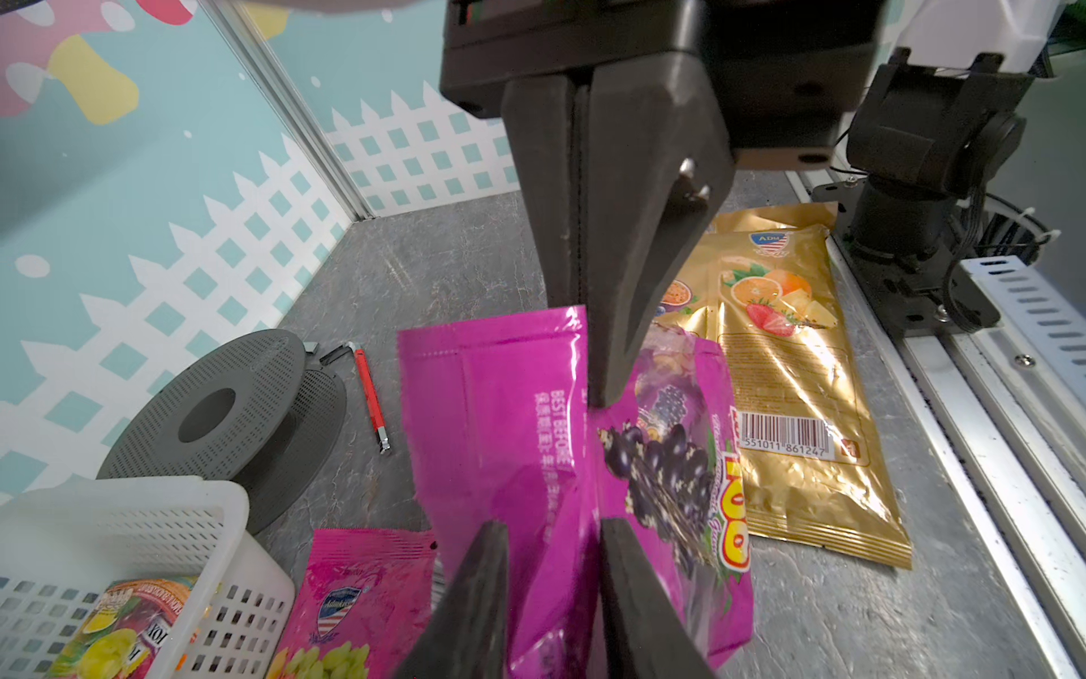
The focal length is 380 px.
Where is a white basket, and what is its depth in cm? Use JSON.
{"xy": [137, 524], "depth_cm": 29.7}
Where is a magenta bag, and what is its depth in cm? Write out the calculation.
Position in the image: (492, 375)
Endpoints: (419, 502), (593, 490)
Span in the image = √((593 - 419)² + (502 - 490)²) = 174 px
Physical span ≈ 4.9 cm
Distance from the camera = focal length · physical span / span in the image = 380 · 4.9 / 174 = 10.7 cm
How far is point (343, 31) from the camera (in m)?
0.563
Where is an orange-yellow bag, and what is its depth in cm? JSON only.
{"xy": [752, 295], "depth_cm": 30.8}
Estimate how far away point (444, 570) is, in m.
0.103
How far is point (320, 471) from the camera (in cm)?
37.1
